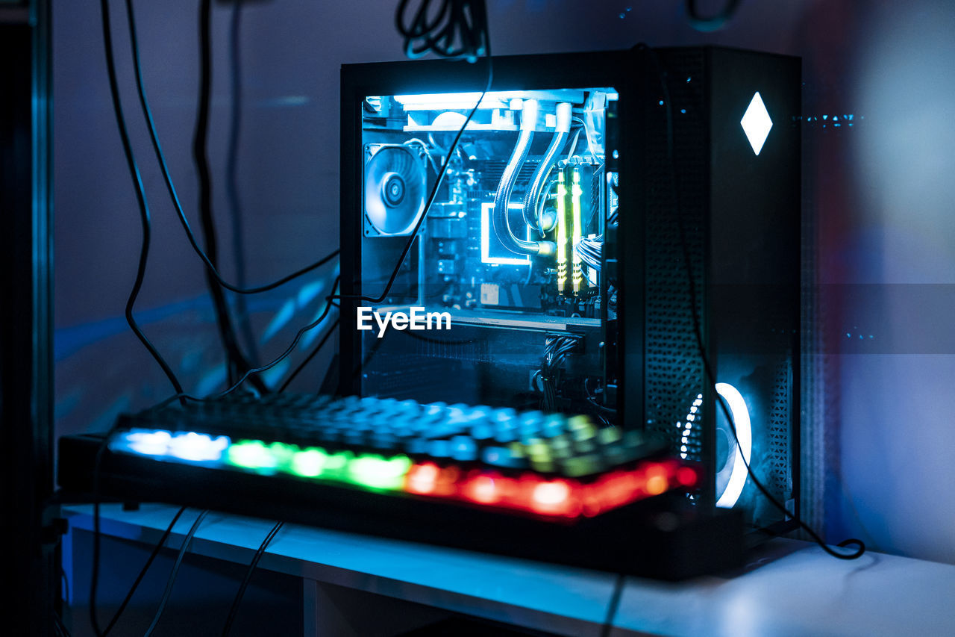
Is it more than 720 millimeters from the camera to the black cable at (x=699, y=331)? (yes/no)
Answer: yes
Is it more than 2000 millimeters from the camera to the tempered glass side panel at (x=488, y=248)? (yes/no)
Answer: no
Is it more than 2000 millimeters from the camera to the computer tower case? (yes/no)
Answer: no
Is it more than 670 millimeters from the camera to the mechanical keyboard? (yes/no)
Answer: yes
